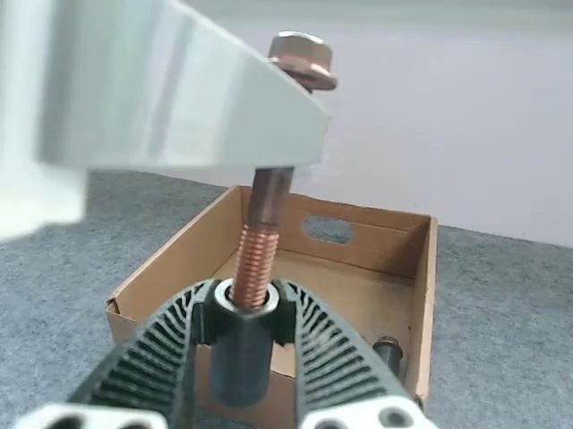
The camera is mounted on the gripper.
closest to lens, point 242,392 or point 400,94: Point 242,392
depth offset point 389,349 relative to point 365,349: 18.3 cm
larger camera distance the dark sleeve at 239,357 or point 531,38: Point 531,38
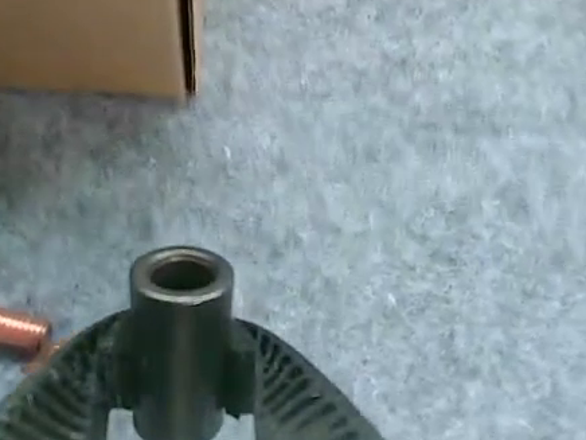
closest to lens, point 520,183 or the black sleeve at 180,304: The black sleeve at 180,304
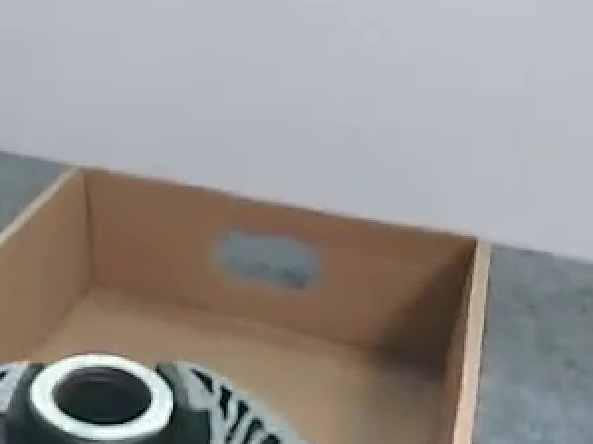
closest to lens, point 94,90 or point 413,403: Point 413,403
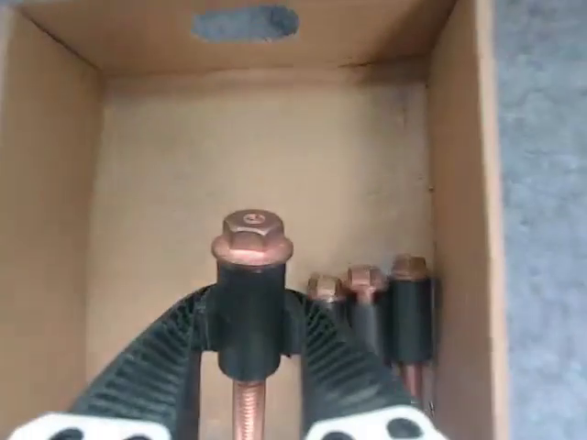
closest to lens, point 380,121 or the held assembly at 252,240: The held assembly at 252,240
